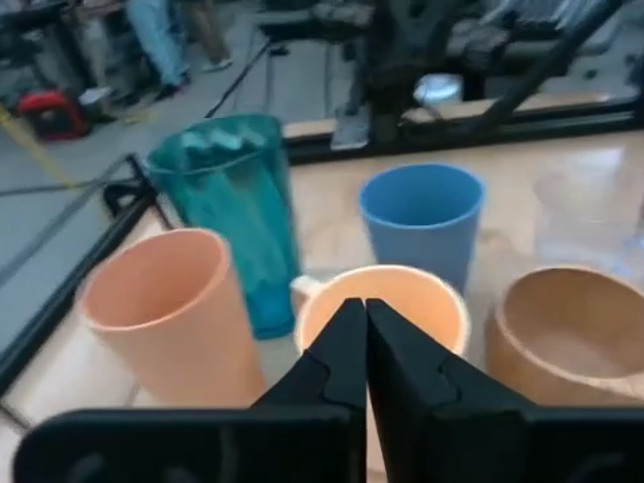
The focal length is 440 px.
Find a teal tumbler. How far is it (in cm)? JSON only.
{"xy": [224, 148], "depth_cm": 31.6}
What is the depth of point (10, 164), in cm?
350.7
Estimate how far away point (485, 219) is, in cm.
49.6
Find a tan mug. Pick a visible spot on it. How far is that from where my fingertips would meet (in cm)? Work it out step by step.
Where the fingertips would meet: pixel (365, 322), depth ≈ 11.0 cm
Tan mug: pixel (177, 270), depth ≈ 25.4 cm
Forward = object depth - fingertip depth = 25.4 - 11.0 = 14.4 cm
Right of the fingertips ≈ -9.6 cm
Down from the fingertips ≈ -0.5 cm
Distance = sqrt(forward^2 + right^2 + down^2) = sqrt(14.4^2 + (-9.6)^2 + (-0.5)^2) = 17.3 cm
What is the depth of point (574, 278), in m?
0.261
